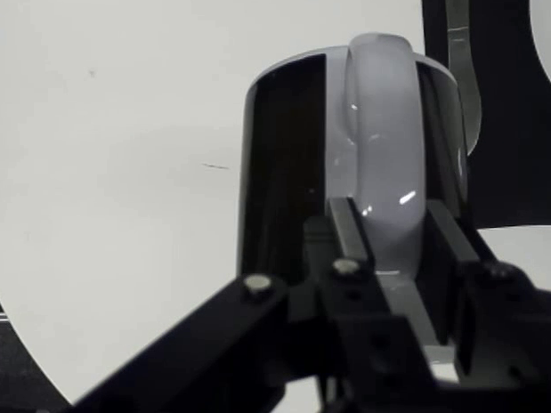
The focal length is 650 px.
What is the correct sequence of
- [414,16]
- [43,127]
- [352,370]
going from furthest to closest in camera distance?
1. [43,127]
2. [414,16]
3. [352,370]

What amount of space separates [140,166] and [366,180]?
35.6 centimetres

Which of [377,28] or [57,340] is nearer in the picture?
[377,28]

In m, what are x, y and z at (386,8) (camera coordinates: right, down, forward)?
(0.068, -0.121, 0.389)

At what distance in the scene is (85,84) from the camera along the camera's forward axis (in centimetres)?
45.4

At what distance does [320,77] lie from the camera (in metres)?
0.19

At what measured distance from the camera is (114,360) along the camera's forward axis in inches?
26.47

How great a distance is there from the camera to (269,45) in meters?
0.42

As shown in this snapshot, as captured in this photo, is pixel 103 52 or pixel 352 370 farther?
pixel 103 52

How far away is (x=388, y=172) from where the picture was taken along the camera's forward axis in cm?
16.6

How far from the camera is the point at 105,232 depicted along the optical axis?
0.55 metres

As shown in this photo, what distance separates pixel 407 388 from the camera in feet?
0.30

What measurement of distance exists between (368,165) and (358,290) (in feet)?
0.17

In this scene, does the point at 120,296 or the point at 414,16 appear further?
the point at 120,296

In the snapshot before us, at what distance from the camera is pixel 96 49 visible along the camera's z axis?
434mm

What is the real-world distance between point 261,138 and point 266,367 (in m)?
0.09

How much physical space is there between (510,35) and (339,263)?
312 millimetres

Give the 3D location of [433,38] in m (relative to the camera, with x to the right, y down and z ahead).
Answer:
(0.098, -0.104, 0.398)

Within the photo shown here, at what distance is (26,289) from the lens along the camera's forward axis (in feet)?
2.03

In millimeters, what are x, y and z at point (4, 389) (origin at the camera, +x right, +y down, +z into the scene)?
(-870, 586, 2127)

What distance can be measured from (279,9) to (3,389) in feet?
6.78

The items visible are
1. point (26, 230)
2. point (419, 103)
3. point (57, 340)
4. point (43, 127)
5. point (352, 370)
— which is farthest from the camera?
point (57, 340)

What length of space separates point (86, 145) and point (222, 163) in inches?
4.10
